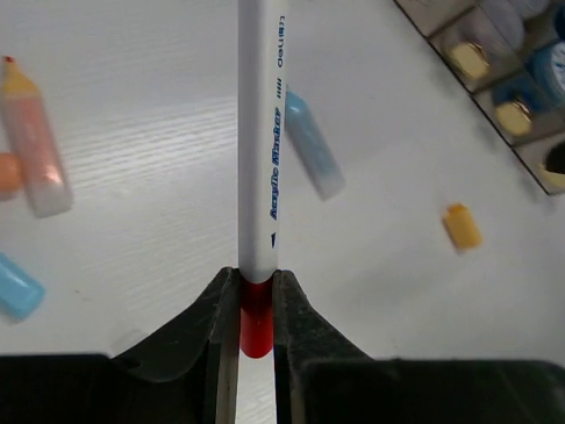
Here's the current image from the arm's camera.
Q: Okay, the point at 128,51 versus the light-blue cap seen at 2,282: which one's closer to the camera?
A: Closer: the light-blue cap seen at 2,282
Q: Is the distance from the camera to the point at 198,412 smaller than the distance from the camera to the point at 147,205?
A: yes
Q: From the camera, how far is the orange highlighter seen at 33,141?
A: I'd say 28.2 centimeters.
Q: How far is the point at 47,202 from where the picture was taken?
A: 28.5 centimeters, roughly.
Q: Can you tell how much farther the camera is from the point at 503,328 than from the point at 190,128?
A: That's about 12.2 centimeters.
Q: Depth estimate for the point at 163,254, please.
A: About 31.8 centimeters from the camera.
